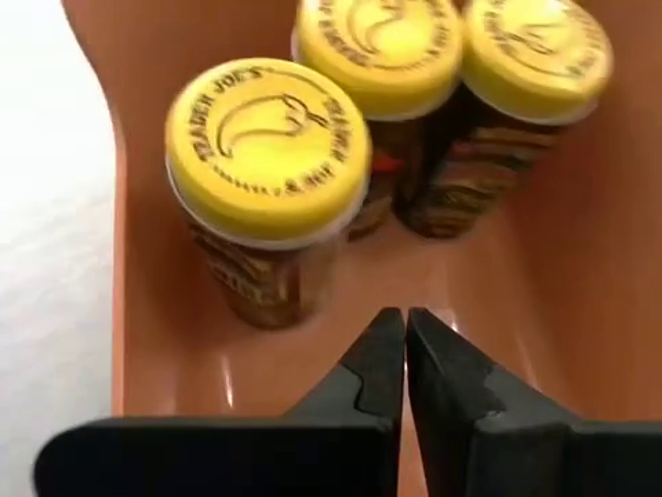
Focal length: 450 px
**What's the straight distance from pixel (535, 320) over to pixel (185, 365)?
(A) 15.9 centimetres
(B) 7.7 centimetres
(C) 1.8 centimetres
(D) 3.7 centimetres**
(A)

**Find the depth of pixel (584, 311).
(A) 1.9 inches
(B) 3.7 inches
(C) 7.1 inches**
(C)

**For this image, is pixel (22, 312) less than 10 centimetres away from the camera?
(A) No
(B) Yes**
(A)

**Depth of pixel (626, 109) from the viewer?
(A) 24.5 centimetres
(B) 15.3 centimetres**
(B)

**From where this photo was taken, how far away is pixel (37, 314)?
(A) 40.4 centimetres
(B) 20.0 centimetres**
(B)

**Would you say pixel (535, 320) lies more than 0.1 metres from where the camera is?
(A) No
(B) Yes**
(B)

